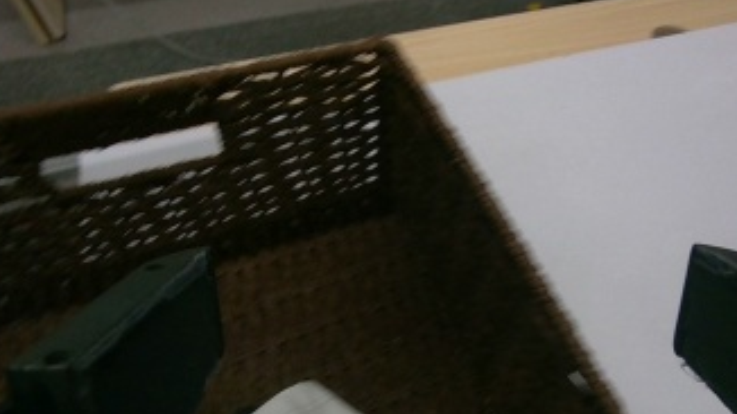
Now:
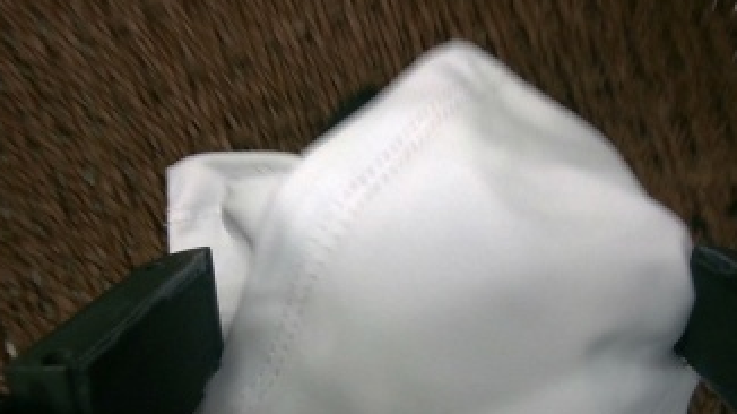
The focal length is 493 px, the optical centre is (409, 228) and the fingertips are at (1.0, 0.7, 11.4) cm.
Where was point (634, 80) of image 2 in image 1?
[412, 398]
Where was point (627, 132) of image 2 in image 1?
out of view
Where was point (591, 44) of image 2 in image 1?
[388, 377]
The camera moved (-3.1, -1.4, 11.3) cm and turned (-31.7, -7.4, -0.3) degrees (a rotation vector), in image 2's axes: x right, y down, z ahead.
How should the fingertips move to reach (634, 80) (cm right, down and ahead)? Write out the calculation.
Match in image 1: (412, 398)
Lens distortion: small
With the camera's turn undone = (412, 398) rotated by (31.7, 7.4, 0.3) degrees = (476, 117)
Parallax in x = 476 - 634 = -158 px
Pixels from centre = 476 - 409 = 67 px
Depth = (focal length * move right - pixels from centre * move ahead) / parallax = (493 * (-3.1) - 67 * 11.3) / (-158) = (-1528.3 - 757.1) / (-158) = -2285.4 / (-158) = 14.5 cm
Right of the camera = (x - centre x) * depth / focal length = (634 - 409) * 14.5 / 493 = 6.6 cm
Down from the camera = (y - centre y) * depth / focal length = (80 - 228) * 14.5 / 493 = -4.4 cm
From the fingertips = (right, down, depth) - fingertips = (6.6, -4.4, 14.5) - (1.0, 0.7, 11.4) = (5.6, -5.1, 3.1) cm
Between the fingers? no
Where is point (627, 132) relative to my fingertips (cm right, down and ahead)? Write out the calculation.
Match in image 1: out of view, so can't triangulate
Depth: about 14.5 cm
Right of the camera = (x - centre x) * depth / focal length = (627 - 409) * 14.5 / 493 = 6.4 cm
Down from the camera = (y - centre y) * depth / focal length = (132 - 228) * 14.5 / 493 = -2.8 cm
From the fingertips = (right, down, depth) - fingertips = (6.4, -2.8, 14.5) - (1.0, 0.7, 11.4) = (5.4, -3.5, 3.1) cm
Between the fingers? no
